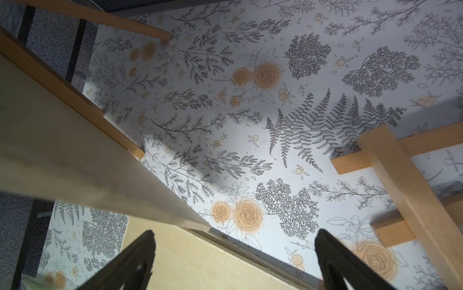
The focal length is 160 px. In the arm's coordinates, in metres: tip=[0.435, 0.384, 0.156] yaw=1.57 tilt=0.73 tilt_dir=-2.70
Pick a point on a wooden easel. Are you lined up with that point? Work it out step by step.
Wooden easel: pixel (378, 151)
Where the gripper would land if lowered straight down: (269, 204)
Offset right in the picture ≈ 0.109 m
Offset up in the picture ≈ 0.057 m
Picture right, in the arm's axes = (cos(yaw), sin(yaw)) = (cos(1.57), sin(1.57)) = (0.001, 1.000)
Picture up, in the arm's axes = (-sin(yaw), cos(yaw)) = (-1.000, 0.001)
Move = offset right × picture right + offset up × picture up = 0.109 × (0.001, 1.000) + 0.057 × (-1.000, 0.001) = (-0.057, 0.109) m
New position = tip + move = (0.435, 0.384) + (-0.057, 0.109) = (0.378, 0.493) m
Length of the move = √((-0.057)² + 0.109²) = 0.123 m
Lined up (within 0.02 m)? 0.123 ≥ 0.02, so no
